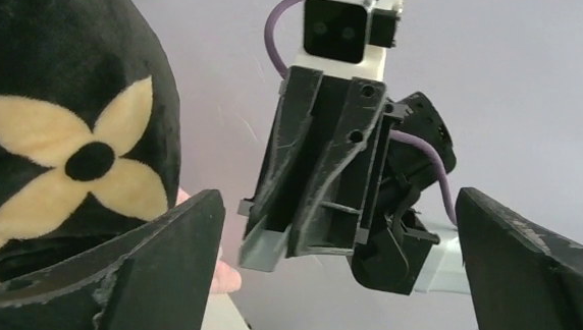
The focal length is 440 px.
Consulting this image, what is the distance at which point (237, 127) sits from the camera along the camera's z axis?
822mm

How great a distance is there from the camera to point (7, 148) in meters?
0.306

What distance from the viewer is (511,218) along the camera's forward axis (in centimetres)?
10.6

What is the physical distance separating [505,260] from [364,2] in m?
0.196

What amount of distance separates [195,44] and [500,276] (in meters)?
0.808

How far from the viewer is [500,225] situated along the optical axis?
105mm

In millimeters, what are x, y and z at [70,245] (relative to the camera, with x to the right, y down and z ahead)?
(-167, 61, 360)

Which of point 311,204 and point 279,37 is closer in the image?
point 311,204

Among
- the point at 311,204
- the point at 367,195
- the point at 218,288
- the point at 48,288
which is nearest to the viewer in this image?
the point at 48,288

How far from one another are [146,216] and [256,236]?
227 millimetres

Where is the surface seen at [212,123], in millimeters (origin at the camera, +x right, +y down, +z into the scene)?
(-142, -77, 831)

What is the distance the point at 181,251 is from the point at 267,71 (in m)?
0.723

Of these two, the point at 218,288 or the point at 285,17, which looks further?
the point at 285,17

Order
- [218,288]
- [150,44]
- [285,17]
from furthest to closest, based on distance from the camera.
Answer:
[285,17], [218,288], [150,44]

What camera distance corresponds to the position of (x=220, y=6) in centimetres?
82.8

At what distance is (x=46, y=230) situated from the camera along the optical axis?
33.7 centimetres

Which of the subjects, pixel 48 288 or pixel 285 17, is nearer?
pixel 48 288

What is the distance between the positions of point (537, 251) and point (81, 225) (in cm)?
33.4

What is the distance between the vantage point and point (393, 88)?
76.5 centimetres

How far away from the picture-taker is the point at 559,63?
2.335ft

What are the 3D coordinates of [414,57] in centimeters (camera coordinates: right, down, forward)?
(22.0, -19.3, 76.0)

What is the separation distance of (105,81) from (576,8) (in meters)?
0.763

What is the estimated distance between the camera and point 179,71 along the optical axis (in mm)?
842
